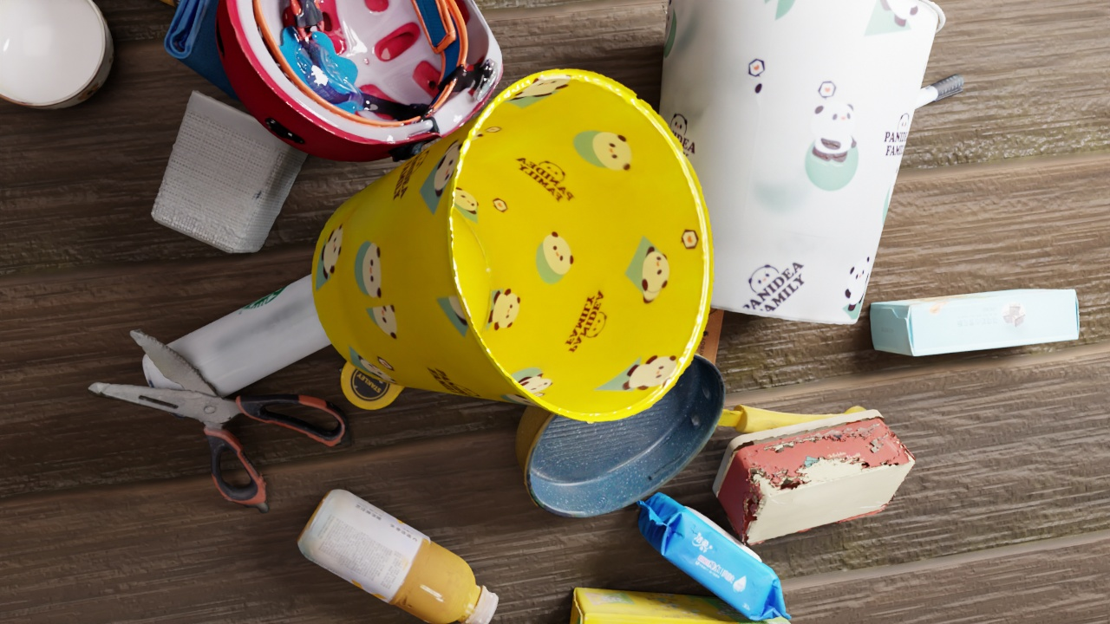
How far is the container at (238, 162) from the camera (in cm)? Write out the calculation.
Edges: (250, 115), (195, 239)
True size parallel to the image plane ≈ 11.9 cm
Apparent size = sqrt((250 - 195)^2 + (239 - 115)^2) = 136 px
Focal length ≈ 800 px
Depth = focal length * true size / apparent size = 800 * 11.9 / 136 = 70.0 cm
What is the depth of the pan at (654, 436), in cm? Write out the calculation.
Edges: (525, 480), (756, 409)
True size parallel to the image plane ≈ 22.1 cm
Apparent size = sqrt((756 - 525)^2 + (480 - 409)^2) = 242 px
Depth = focal length * true size / apparent size = 800 * 22.1 / 242 = 73.1 cm
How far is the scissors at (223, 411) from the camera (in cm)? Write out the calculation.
Edges: (132, 338), (346, 418)
True size parallel to the image plane ≈ 20.0 cm
Apparent size = sqrt((346 - 132)^2 + (418 - 338)^2) = 228 px
Depth = focal length * true size / apparent size = 800 * 20.0 / 228 = 70.2 cm
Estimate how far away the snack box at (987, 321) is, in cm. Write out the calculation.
Edges: (870, 332), (1078, 312)
True size parallel to the image plane ≈ 20.5 cm
Apparent size = sqrt((1078 - 870)^2 + (332 - 312)^2) = 209 px
Depth = focal length * true size / apparent size = 800 * 20.5 / 209 = 78.5 cm
